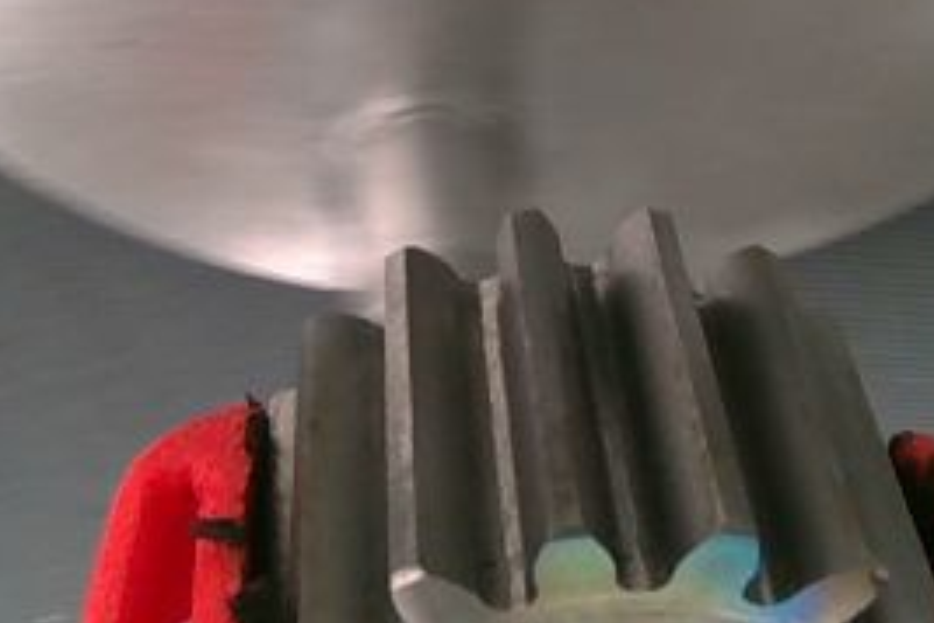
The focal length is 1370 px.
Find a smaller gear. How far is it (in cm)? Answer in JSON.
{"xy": [610, 586], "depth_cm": 7.2}
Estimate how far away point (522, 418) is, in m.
0.076
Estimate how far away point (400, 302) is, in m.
0.082
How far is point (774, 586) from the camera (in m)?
0.074
